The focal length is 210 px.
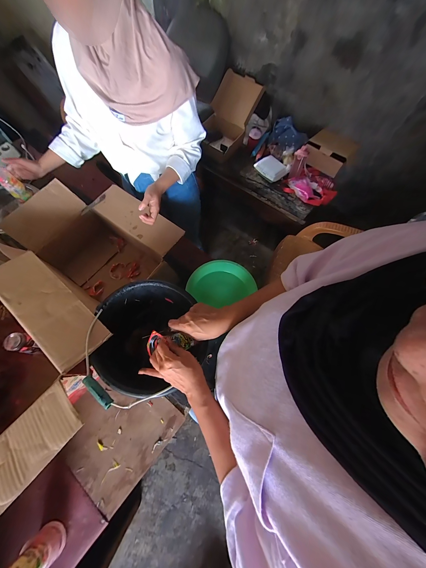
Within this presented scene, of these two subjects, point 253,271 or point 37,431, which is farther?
point 253,271

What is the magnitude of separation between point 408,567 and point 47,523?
2.621 feet

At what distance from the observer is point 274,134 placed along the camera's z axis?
1.443 meters

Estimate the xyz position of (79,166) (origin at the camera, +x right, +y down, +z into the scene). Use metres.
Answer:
(-0.478, -0.421, 0.763)

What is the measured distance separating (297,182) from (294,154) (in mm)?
186

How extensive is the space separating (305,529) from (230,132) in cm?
182.1

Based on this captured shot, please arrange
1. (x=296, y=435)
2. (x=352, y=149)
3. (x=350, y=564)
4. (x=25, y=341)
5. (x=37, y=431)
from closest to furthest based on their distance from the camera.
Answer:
(x=350, y=564) < (x=296, y=435) < (x=37, y=431) < (x=25, y=341) < (x=352, y=149)

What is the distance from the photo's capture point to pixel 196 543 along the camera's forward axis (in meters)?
1.026

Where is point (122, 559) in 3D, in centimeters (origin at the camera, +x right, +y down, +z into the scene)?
(-43.0, 130.6, 101.0)

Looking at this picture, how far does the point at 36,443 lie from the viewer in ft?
1.232

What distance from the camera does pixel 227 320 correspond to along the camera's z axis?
455mm

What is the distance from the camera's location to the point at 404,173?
4.199 feet

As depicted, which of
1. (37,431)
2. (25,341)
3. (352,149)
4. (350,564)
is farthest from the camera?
(352,149)

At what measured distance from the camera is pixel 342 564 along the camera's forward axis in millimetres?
148

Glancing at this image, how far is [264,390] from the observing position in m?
0.255

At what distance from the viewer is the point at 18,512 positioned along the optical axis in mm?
554

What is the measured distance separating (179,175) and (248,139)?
3.414 feet

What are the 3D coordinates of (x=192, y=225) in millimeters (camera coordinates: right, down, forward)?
(-99, -278, 1014)

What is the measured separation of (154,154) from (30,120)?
120.1 cm

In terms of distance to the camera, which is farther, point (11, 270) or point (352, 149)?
point (352, 149)

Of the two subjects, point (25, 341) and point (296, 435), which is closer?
point (296, 435)

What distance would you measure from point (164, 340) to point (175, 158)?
54.9 centimetres

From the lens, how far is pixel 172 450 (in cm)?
115.4
